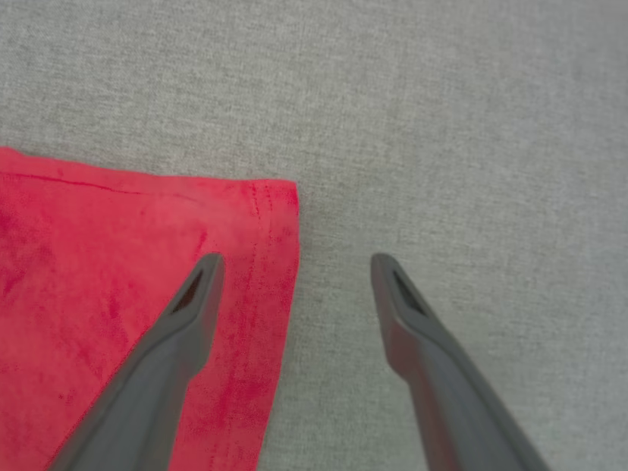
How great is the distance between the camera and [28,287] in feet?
0.417

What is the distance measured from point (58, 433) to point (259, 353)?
7.8 cm

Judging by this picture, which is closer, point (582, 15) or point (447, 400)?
point (447, 400)

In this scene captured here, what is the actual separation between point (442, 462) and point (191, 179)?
0.122 meters

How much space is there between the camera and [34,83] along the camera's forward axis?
140 millimetres

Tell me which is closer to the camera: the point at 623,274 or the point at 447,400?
the point at 447,400

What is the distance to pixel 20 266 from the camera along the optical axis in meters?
0.127

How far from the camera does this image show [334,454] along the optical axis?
147mm

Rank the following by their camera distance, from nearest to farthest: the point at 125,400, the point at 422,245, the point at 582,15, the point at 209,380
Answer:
the point at 125,400
the point at 209,380
the point at 422,245
the point at 582,15

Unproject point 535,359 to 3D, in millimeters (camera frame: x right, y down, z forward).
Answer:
(98, 55, 166)

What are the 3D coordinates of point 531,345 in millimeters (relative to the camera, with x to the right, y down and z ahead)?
(96, 49, 166)

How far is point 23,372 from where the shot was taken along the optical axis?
0.409 feet

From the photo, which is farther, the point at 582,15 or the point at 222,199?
the point at 582,15

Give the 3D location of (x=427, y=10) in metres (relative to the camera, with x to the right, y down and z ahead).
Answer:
(0.053, -0.105, 0.176)

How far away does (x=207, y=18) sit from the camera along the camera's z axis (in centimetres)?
15.6

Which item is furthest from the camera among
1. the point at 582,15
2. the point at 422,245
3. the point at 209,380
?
the point at 582,15

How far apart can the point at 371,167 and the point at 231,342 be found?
92 mm

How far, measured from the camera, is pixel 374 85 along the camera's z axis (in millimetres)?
165

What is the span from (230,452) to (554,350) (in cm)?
14.7

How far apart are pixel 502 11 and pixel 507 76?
0.035 m

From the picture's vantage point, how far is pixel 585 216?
0.178m

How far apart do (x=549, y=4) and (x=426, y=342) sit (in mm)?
203

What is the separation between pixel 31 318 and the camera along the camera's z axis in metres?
0.127
